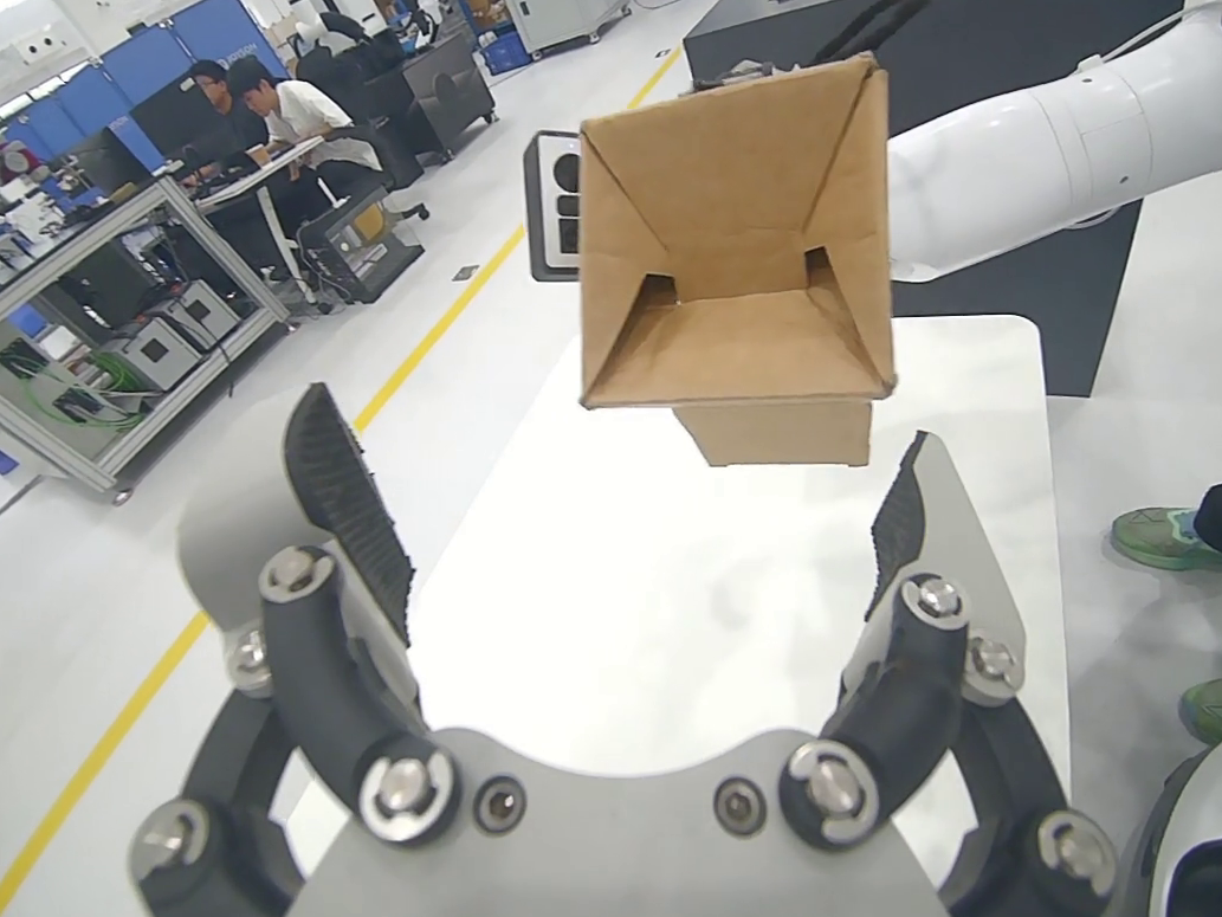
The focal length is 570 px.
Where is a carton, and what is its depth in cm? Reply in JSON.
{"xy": [732, 265], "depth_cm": 16.3}
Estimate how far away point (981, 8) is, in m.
0.788
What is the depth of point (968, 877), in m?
0.066
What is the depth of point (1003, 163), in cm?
29.9
